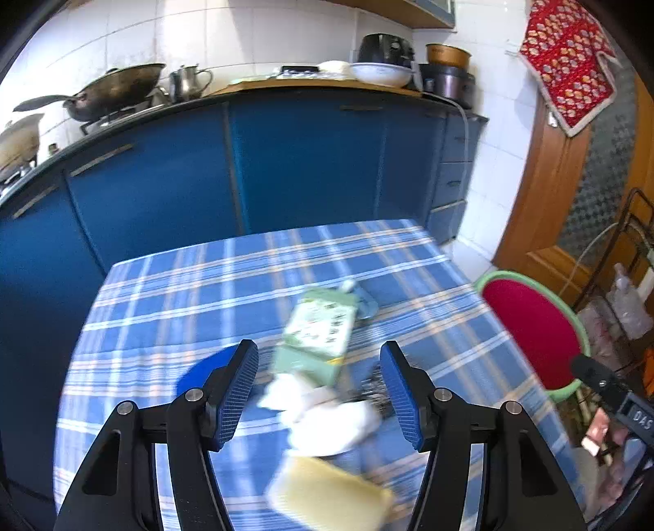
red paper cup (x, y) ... not in the image
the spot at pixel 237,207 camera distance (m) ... 0.572
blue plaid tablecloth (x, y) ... 184,294
